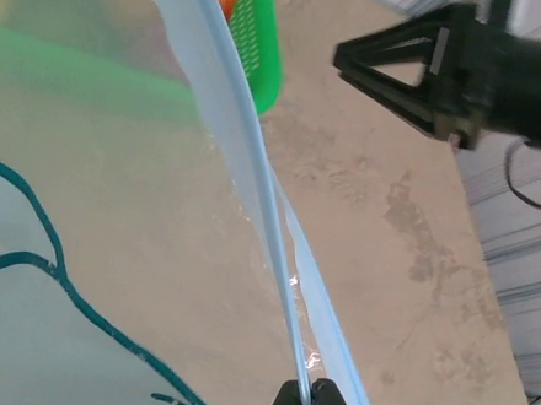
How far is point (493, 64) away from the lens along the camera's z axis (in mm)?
250

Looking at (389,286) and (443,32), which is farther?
(389,286)

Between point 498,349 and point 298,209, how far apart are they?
42.1 cm

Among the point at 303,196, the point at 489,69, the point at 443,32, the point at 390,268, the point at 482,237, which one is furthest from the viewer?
the point at 482,237

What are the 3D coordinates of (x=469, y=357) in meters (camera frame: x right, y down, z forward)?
(0.284, 0.222, 0.653)

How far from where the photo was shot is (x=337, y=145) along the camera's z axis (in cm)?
62.9

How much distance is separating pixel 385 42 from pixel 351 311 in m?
0.327

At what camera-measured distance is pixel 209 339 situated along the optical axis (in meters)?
0.373

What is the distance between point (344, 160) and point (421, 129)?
320 millimetres

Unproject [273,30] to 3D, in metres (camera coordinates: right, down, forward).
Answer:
(0.004, -0.164, 0.469)

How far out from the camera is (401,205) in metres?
0.673

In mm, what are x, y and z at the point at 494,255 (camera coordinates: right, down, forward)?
(405, 96, 833)

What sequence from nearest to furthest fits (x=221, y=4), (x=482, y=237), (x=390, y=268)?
(x=221, y=4) → (x=390, y=268) → (x=482, y=237)

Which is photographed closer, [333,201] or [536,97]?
[536,97]

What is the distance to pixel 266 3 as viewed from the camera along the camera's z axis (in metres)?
0.474

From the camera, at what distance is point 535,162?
30.93 inches

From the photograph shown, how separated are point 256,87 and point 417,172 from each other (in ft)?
1.236

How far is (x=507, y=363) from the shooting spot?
0.706 meters

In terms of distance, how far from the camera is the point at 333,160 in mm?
613

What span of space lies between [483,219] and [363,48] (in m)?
0.646

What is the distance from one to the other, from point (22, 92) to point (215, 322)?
0.718 feet

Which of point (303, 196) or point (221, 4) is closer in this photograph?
point (221, 4)

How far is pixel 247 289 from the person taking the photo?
394 mm
